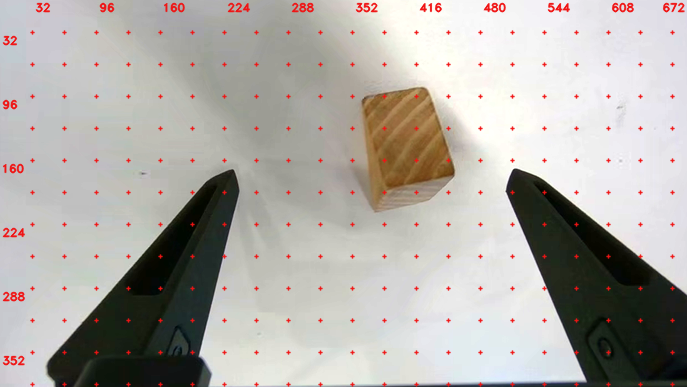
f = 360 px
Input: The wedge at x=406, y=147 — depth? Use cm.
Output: 12.6
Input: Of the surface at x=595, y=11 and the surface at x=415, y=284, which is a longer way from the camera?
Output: surface at x=415, y=284
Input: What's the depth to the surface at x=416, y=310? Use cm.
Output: 18.8
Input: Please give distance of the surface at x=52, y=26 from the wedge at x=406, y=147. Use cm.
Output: 11.3
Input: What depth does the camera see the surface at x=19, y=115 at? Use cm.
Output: 11.4
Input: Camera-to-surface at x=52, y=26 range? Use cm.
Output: 10.5
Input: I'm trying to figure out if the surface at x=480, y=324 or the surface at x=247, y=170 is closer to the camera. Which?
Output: surface at x=247, y=170
